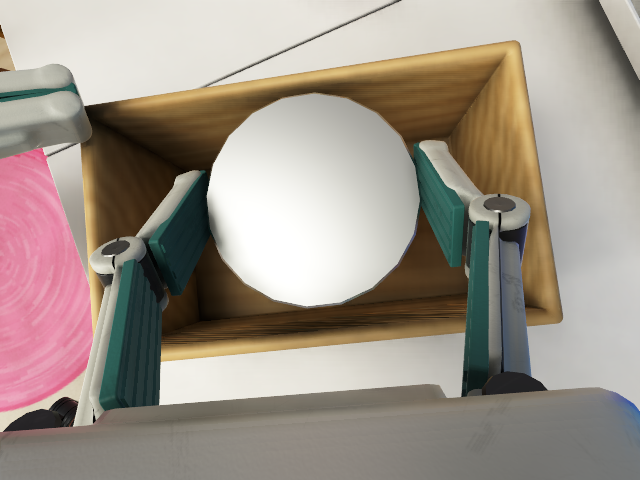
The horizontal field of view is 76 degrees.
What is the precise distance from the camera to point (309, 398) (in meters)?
0.061

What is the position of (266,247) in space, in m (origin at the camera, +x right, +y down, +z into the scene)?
(-0.022, 0.003, 0.171)

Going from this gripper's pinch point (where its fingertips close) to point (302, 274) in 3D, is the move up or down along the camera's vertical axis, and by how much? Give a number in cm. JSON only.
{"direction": "down", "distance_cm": 3.3}

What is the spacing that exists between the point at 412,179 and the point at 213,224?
86 mm

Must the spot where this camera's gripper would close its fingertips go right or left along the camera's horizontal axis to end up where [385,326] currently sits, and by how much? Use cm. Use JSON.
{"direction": "right", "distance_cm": 3.1}

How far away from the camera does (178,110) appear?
0.627 ft

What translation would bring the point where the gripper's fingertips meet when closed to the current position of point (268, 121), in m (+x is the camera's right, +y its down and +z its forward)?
(-0.018, -0.032, 0.003)

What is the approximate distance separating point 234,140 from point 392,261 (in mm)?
85

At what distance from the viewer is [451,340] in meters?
0.276

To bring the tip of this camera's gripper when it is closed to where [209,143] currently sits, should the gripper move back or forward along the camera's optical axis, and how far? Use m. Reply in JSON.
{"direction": "forward", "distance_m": 0.069}

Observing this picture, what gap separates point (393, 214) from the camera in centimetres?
16.7

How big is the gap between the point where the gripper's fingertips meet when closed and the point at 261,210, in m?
0.022

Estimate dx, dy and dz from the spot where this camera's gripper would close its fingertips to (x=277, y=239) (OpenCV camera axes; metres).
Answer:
(-0.014, 0.018, -0.001)

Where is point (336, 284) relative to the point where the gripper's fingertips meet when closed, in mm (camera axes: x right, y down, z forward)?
(11, 37, -5)

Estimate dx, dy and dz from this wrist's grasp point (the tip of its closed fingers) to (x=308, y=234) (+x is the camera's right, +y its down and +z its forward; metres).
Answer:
(-0.001, 0.016, -0.002)

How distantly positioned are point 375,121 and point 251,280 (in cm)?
8.4

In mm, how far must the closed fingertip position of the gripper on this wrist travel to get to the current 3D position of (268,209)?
19

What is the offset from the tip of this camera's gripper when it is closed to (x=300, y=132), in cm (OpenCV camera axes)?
(-0.4, -2.7, 0.1)

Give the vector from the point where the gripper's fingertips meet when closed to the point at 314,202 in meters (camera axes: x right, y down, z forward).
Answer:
(0.002, 0.003, -0.001)

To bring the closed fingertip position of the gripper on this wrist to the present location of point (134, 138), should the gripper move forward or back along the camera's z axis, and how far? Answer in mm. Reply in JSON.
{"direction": "forward", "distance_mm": 48}
